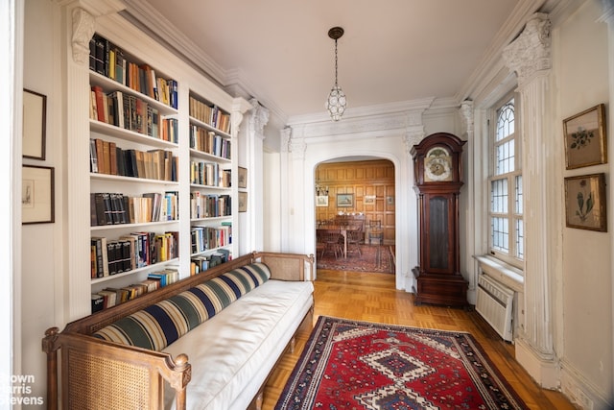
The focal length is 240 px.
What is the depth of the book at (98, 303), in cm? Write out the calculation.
Edge pixels: (97, 294), (97, 312)
True size: about 11.7 cm
Apparent size = 312 - 294 = 18 px
Depth = focal length * true size / apparent size = 240 * 11.7 / 18 = 156.0 cm
